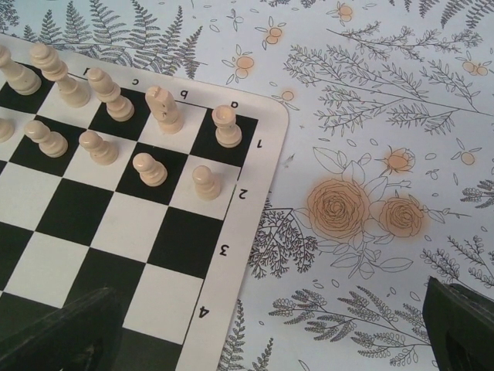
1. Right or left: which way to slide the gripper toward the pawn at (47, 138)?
left
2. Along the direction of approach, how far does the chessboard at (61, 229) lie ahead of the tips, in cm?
9.8 centimeters.
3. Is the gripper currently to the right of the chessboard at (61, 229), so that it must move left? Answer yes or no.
Yes
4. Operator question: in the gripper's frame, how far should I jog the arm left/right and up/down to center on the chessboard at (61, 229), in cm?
Go 13.6 centimeters left and 3.9 centimeters down.
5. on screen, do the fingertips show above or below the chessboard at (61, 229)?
The fingertips appear below the chessboard at (61, 229) in the picture.
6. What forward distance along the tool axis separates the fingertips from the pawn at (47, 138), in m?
Around 0.124 meters forward.
